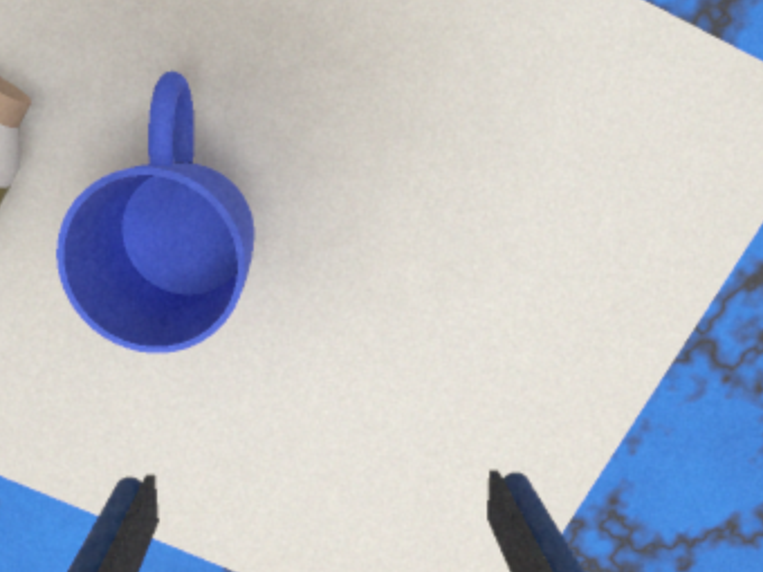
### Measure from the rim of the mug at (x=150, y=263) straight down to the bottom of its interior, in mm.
72

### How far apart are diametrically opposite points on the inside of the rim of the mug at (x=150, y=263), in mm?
71

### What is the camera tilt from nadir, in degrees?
14

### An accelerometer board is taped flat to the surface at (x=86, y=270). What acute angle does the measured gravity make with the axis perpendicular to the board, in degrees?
88

